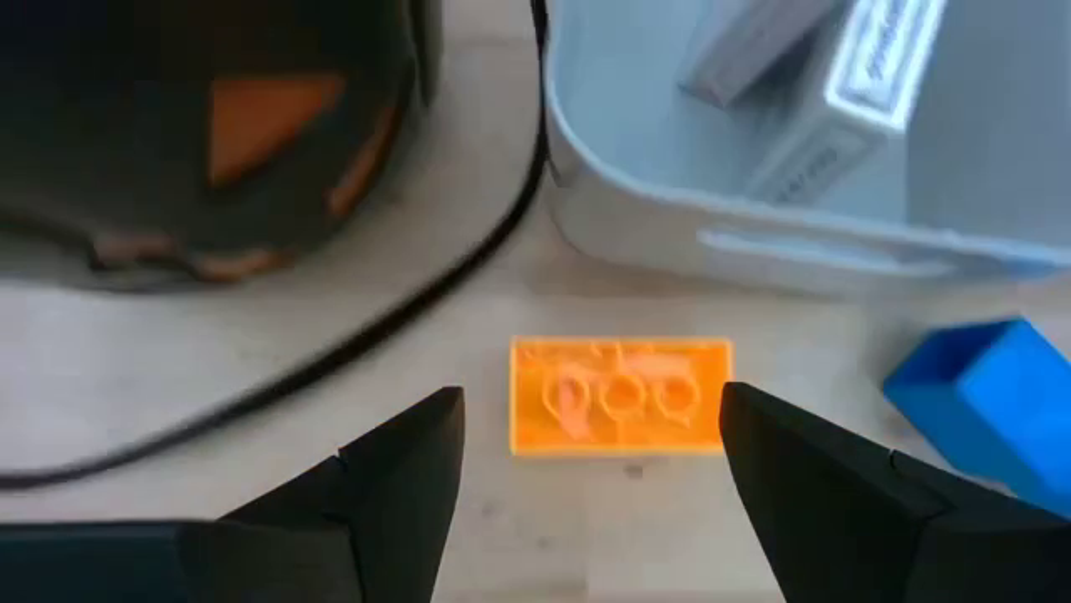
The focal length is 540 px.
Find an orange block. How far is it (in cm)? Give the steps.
Position in the image: (620, 397)
Endpoints: (620, 339), (620, 454)
Size in pixels = 454 - 339 = 115 px
Actual size ~ 3.3 cm
Distance from the camera = focal length * actual size / size in pixels = 540 * 3.3 / 115 = 15.5 cm
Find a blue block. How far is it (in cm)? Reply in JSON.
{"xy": [988, 399], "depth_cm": 14.9}
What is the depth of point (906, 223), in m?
0.187
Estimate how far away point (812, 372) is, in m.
0.180
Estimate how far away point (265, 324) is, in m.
0.175
